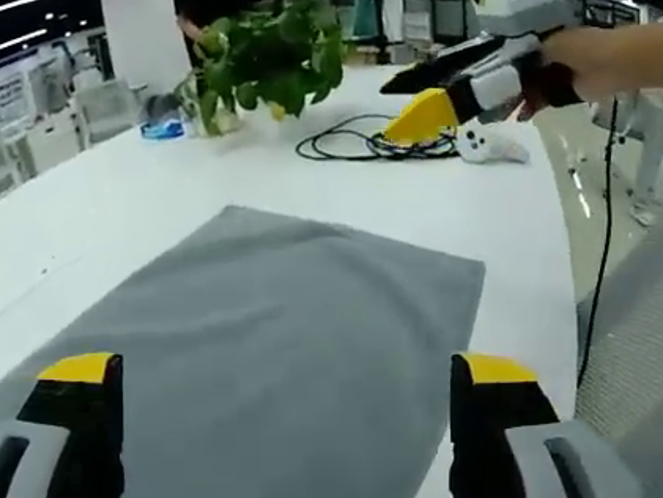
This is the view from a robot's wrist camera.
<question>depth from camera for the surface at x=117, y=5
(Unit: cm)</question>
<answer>The surface at x=117, y=5 sits about 230.3cm away.</answer>
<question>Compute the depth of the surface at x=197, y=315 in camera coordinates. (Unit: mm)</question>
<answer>Depth: 292mm.</answer>
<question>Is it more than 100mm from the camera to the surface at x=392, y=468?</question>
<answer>yes</answer>
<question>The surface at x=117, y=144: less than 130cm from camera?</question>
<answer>yes</answer>
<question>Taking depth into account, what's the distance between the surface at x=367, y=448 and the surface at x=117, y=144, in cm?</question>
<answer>Close to 98.7cm.</answer>
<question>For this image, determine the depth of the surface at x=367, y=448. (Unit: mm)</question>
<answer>Roughly 192mm.</answer>
